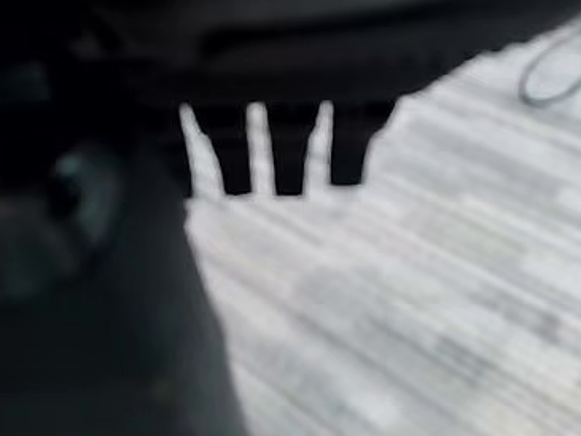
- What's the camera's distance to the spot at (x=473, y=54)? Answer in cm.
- Roughly 6 cm.
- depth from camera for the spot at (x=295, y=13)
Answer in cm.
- That's 5 cm.
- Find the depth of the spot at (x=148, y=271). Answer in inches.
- Maybe 3 in.
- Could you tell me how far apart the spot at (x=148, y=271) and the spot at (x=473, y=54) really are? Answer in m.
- The distance is about 0.05 m.
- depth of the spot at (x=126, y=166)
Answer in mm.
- 64 mm from the camera.
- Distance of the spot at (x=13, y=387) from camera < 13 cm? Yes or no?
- yes
